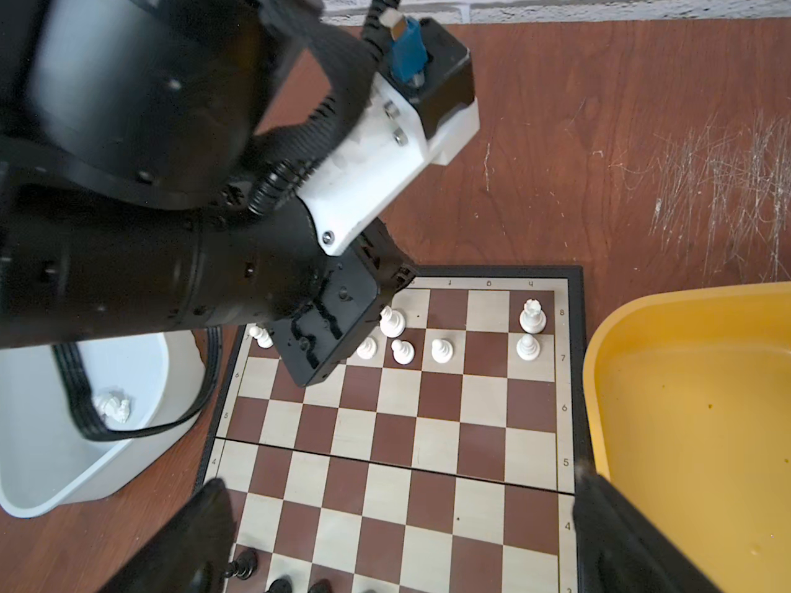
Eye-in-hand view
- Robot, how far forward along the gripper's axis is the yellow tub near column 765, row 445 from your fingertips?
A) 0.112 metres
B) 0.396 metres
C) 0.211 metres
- A)
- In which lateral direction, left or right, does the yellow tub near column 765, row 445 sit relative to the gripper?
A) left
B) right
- B)
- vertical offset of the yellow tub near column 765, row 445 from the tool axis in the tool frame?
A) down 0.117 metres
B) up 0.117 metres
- A)
